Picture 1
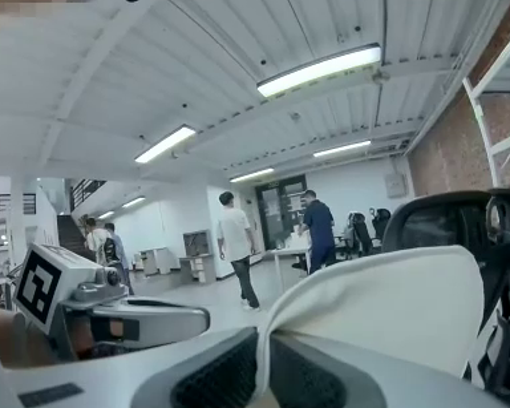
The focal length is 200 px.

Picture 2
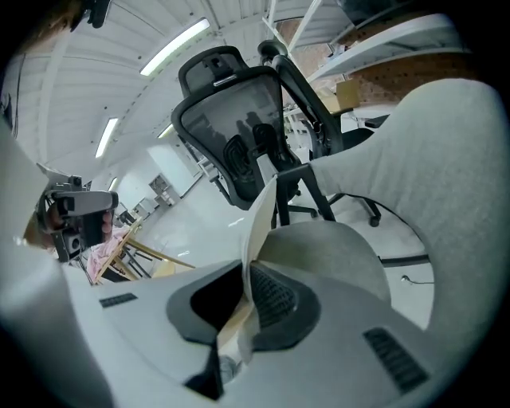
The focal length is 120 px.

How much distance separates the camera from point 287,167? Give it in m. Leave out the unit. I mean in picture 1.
4.79
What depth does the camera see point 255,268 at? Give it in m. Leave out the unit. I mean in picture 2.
0.10
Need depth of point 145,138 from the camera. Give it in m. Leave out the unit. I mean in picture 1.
3.14
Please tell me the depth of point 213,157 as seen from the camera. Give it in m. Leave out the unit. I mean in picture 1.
4.40
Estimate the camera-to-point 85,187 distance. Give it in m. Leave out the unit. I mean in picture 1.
4.93
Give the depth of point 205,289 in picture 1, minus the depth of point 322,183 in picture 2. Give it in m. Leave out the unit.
3.81
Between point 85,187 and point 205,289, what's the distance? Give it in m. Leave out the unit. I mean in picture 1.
4.55
